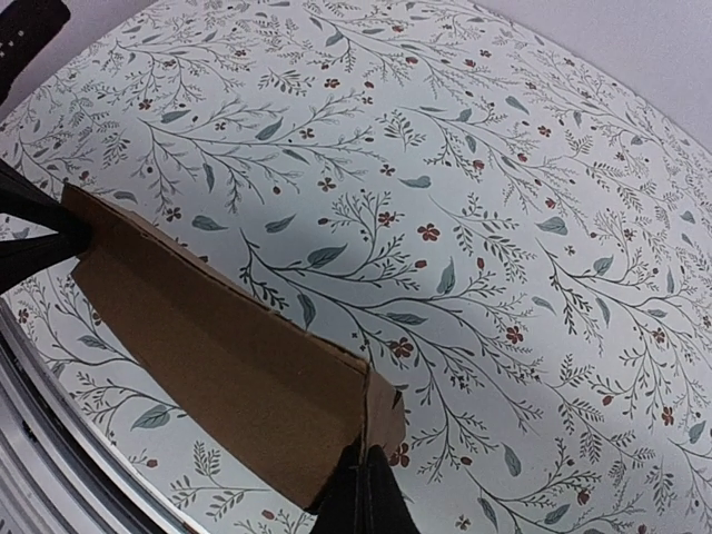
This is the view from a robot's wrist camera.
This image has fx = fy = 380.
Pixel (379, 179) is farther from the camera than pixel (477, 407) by 7 cm.
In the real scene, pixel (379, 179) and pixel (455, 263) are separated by 10 cm, point to point.
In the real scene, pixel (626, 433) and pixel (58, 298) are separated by 49 cm, point to point.
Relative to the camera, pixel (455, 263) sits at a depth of 29 cm.
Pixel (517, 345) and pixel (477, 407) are 6 cm apart.
